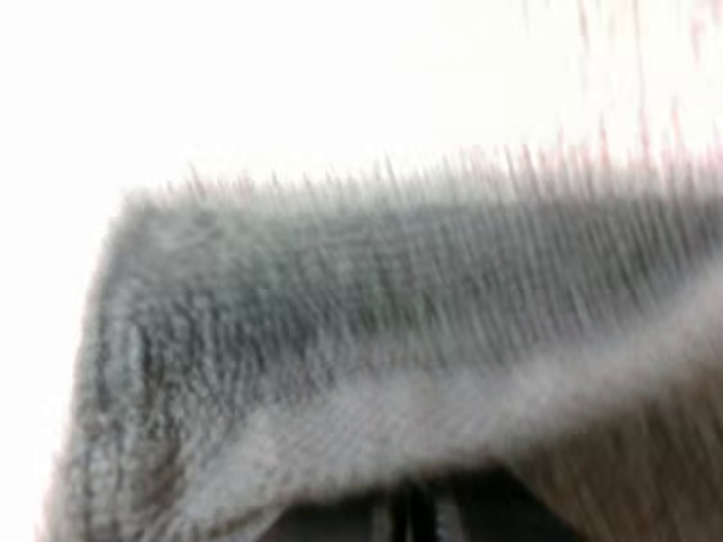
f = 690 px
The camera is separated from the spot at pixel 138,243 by 0.179 meters.
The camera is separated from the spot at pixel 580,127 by 0.154 meters.
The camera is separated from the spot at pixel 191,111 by 0.175 meters.
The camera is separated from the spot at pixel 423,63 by 0.161 meters.
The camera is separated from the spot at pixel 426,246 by 0.163 meters.
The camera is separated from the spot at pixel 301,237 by 0.170 meters.
